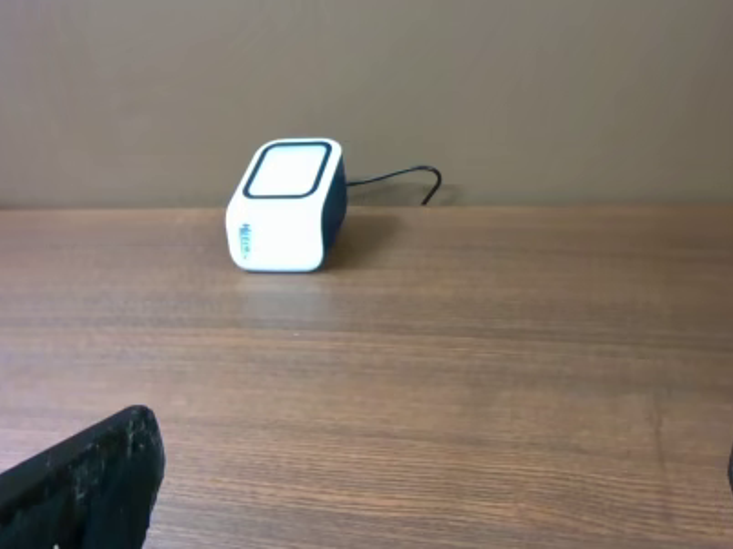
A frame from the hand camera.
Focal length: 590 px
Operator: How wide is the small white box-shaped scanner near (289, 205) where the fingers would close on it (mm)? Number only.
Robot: 103
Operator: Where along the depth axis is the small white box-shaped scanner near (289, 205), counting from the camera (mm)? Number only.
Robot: 514
